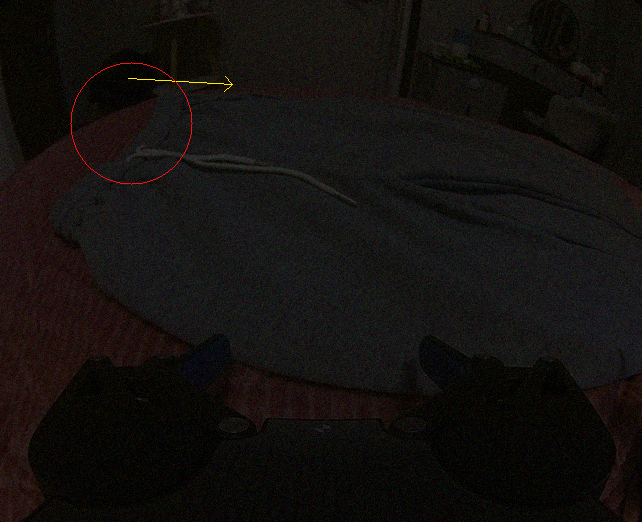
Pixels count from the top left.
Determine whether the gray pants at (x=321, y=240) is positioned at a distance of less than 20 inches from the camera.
yes
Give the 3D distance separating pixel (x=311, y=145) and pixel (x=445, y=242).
about 7.3 inches
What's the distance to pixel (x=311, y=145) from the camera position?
about 12.9 inches
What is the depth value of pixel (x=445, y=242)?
about 10.0 inches
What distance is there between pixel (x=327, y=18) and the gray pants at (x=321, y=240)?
about 68.9 inches
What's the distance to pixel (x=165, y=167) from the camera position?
about 11.2 inches
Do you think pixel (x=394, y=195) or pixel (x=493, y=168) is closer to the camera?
pixel (x=394, y=195)
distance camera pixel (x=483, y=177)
about 12.5 inches
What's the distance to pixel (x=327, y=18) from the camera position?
about 50.6 inches
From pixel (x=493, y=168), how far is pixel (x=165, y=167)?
about 15.9 inches
